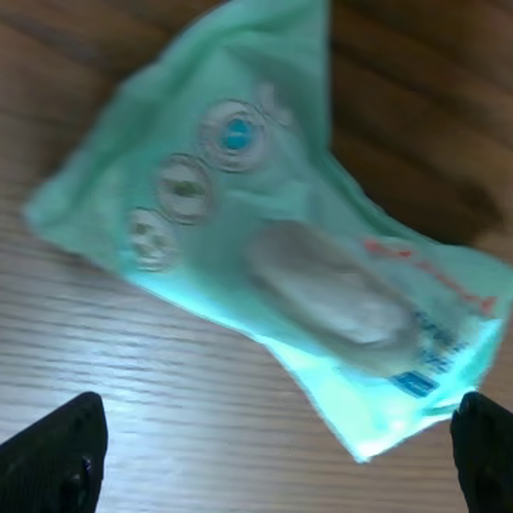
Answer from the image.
In this camera frame, the fingers aim at the packet at pixel (288, 271) once they move up.
Counting only the direction the gripper points, the packet at pixel (288, 271) is ahead of the jaw tips by 0.8 in.
